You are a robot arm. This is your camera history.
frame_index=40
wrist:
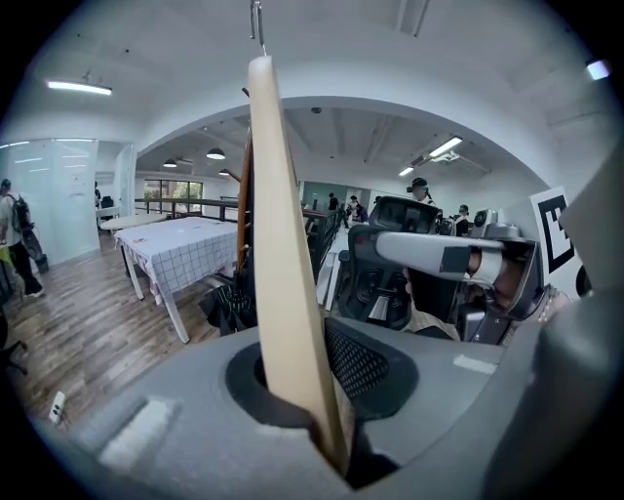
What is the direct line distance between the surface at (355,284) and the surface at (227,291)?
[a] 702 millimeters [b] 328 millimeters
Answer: a
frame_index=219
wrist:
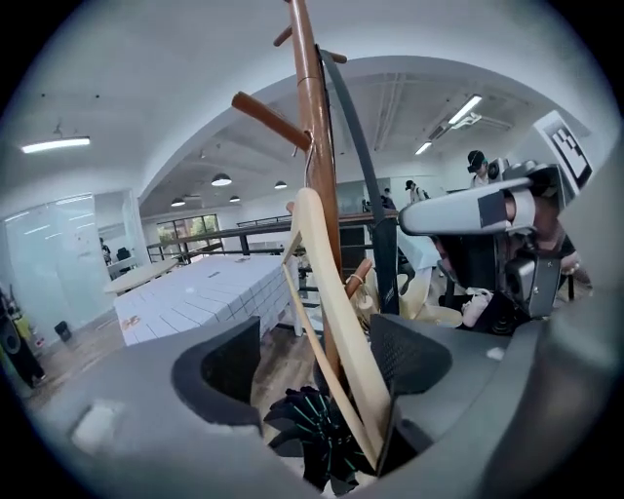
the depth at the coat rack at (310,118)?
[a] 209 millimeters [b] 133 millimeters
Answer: b
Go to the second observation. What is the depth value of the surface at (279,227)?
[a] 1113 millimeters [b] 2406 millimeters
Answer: a
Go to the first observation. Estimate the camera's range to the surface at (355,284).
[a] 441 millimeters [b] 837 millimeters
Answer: b
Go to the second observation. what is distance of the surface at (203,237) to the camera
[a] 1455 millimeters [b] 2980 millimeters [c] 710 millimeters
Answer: a
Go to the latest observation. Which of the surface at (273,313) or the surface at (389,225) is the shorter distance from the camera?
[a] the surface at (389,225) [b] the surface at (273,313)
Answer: a
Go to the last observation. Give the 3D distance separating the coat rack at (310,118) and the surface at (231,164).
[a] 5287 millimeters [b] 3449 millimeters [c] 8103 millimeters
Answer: a
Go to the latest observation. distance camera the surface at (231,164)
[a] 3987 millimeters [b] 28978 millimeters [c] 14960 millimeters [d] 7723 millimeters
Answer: a
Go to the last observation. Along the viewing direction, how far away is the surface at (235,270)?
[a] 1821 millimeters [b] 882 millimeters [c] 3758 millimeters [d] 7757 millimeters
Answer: b
